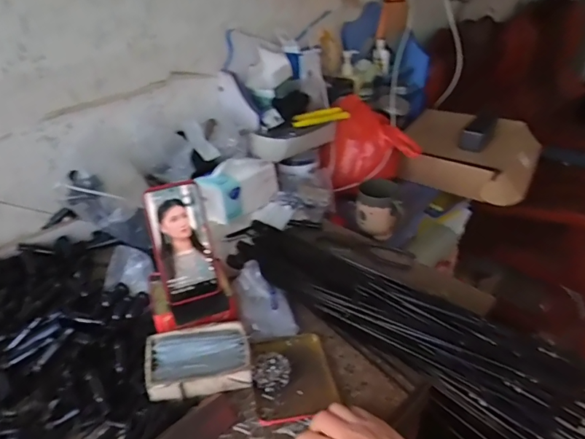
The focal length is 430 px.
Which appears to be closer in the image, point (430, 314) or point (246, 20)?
point (430, 314)

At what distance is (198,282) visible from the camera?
59.8 centimetres

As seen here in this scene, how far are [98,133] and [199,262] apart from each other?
38.8 cm

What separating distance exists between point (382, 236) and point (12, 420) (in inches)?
28.26

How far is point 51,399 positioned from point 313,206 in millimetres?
575

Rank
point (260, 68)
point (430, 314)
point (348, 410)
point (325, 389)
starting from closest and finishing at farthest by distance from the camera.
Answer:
point (348, 410), point (325, 389), point (430, 314), point (260, 68)

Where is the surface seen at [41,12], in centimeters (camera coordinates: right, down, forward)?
(-41.3, -34.1, 66.8)

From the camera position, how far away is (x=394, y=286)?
0.655 metres

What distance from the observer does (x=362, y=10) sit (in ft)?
4.185

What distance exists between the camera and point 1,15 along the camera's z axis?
2.058 ft

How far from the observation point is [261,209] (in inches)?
34.38

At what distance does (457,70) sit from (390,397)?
3.828ft

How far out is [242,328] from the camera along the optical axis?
59.3cm

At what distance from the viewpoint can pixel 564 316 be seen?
1.477 m

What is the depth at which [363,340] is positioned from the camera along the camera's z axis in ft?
1.990

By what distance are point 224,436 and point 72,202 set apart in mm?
435

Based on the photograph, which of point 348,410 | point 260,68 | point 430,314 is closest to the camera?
point 348,410

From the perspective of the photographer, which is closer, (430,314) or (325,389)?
(325,389)

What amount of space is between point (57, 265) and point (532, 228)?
4.112 feet

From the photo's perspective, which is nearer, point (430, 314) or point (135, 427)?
point (135, 427)

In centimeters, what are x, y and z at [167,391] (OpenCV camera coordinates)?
(-15.1, 20.8, 51.2)

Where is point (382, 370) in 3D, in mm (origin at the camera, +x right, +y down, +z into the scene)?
(115, 196, 572)

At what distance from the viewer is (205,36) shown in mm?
916
